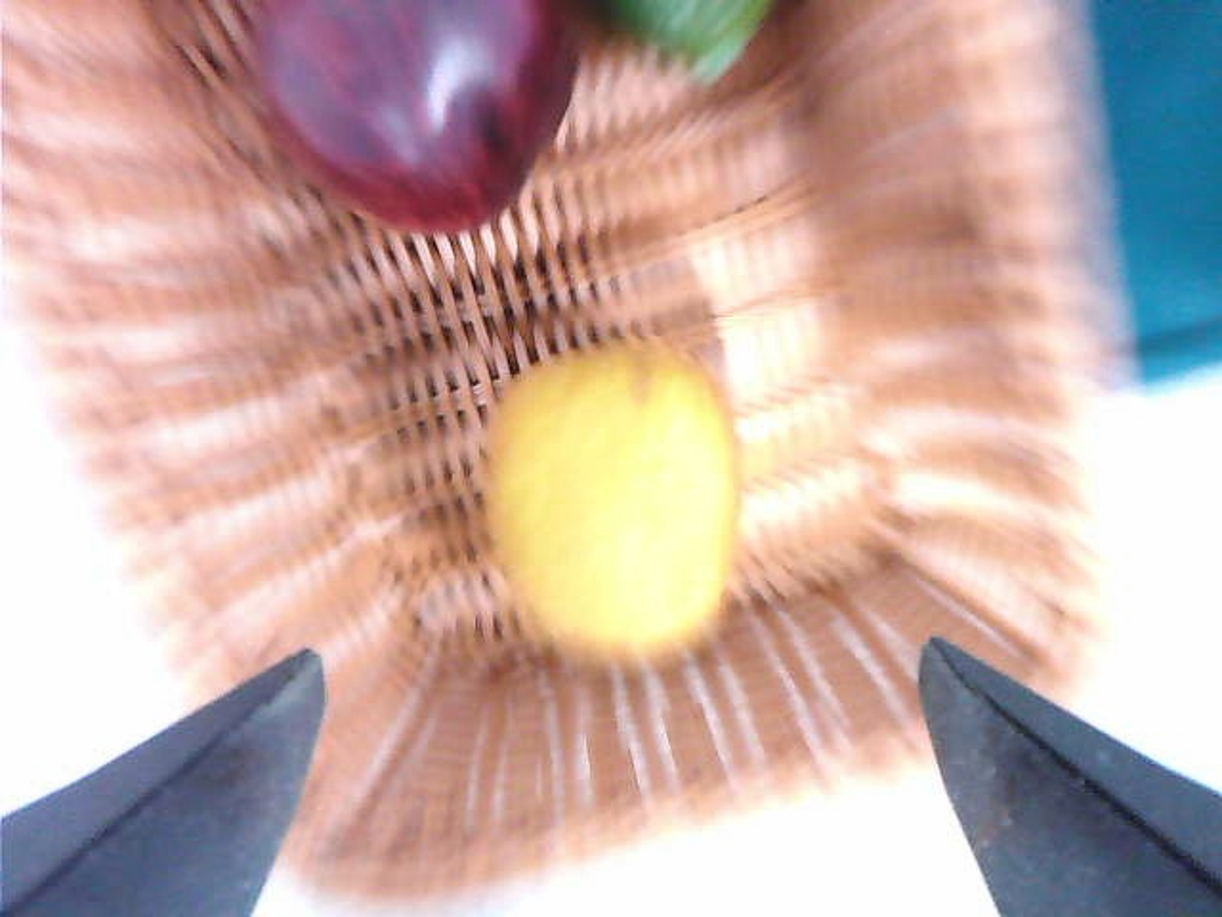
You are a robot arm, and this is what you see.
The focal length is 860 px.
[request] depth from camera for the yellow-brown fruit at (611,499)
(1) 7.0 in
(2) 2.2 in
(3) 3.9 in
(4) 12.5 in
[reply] 1
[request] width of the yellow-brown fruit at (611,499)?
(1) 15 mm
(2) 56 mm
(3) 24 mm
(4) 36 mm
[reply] 2
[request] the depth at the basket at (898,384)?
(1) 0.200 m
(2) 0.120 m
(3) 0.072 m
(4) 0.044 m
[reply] 1
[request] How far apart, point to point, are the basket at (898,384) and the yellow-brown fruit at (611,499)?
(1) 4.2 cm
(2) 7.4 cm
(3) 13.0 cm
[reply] 2
